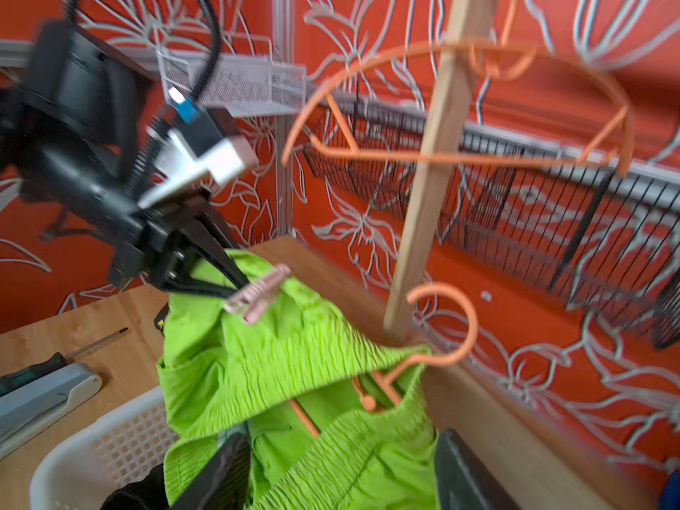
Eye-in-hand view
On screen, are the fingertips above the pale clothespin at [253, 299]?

no

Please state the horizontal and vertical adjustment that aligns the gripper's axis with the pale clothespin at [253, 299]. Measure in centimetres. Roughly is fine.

7 cm left, 4 cm down

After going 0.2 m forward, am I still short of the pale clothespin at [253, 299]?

no

